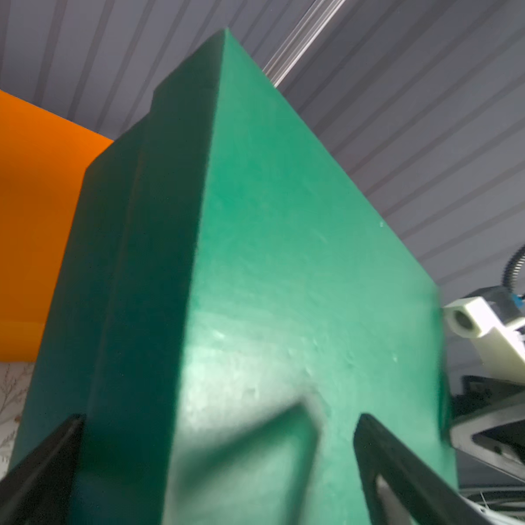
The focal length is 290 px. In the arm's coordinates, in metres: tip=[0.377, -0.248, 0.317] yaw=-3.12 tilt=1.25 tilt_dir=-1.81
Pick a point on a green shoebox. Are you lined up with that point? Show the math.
Green shoebox: at (255, 272)
Going straight down, the gripper lands at: (219, 428)
Offset right in the image ~ -0.011 m, ignoring height (the point only appears right of the landing spot because of the viewpoint)
Offset up in the image ~ 0.034 m
Image right, in the arm's axes = (cos(yaw), sin(yaw)) = (cos(-3.12), sin(-3.12)) = (-1.000, -0.022)
Image up, in the arm's axes = (-sin(yaw), cos(yaw)) = (0.022, -1.000)
Move = offset right * image right + offset up * image up = -0.011 * (-1.000, -0.022) + 0.034 * (0.022, -1.000) = (0.012, -0.034) m
Target = tip + move = (0.377, -0.248) + (0.012, -0.034) = (0.389, -0.282) m
Distance to move = sqrt(0.012**2 + (-0.034)**2) = 0.036 m
Lined up (within 0.02 m)? 0.036 >= 0.02, so no
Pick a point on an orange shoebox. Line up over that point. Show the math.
Orange shoebox: at (13, 227)
Going straight down, the gripper lands at: (219, 428)
Offset right in the image ~ -0.099 m
Offset up in the image ~ 0.171 m
Image right, in the arm's axes = (cos(yaw), sin(yaw)) = (cos(-3.12), sin(-3.12)) = (-1.000, -0.022)
Image up, in the arm's axes = (-sin(yaw), cos(yaw)) = (0.022, -1.000)
Move = offset right * image right + offset up * image up = -0.099 * (-1.000, -0.022) + 0.171 * (0.022, -1.000) = (0.103, -0.169) m
Target = tip + move = (0.377, -0.248) + (0.103, -0.169) = (0.480, -0.417) m
Distance to move = sqrt(0.103**2 + (-0.169)**2) = 0.198 m
Already lined up (within 0.02 m)? 0.198 >= 0.02, so no
